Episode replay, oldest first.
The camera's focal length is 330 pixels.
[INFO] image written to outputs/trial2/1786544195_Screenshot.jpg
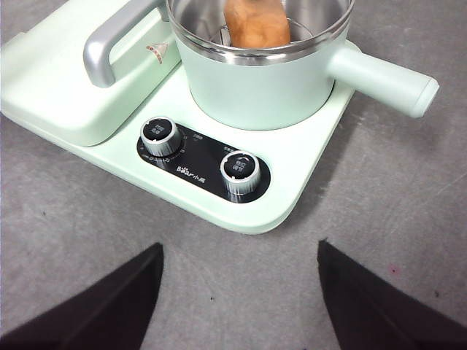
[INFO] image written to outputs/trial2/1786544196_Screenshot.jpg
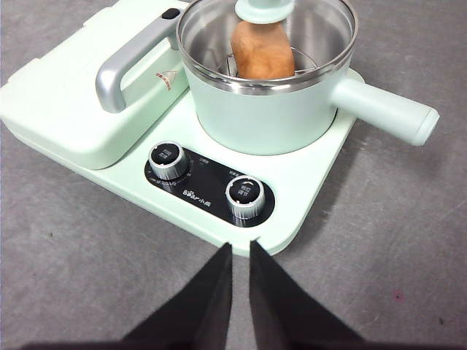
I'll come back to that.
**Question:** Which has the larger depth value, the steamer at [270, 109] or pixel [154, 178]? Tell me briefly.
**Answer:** Pixel [154, 178], by depth.

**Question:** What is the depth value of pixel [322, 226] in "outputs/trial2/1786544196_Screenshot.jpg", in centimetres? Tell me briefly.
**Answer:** 33.8 cm, roughly.

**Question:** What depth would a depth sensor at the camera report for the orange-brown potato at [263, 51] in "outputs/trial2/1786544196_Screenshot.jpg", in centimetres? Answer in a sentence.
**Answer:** It's roughly 28.9 cm from the lens.

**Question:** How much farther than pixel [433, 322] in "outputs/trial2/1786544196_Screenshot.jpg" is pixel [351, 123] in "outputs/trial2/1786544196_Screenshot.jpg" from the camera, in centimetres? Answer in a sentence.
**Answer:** The gap is 6.3 cm.

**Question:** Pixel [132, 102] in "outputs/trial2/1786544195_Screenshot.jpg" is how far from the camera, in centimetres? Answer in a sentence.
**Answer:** Its depth is about 32.8 cm.

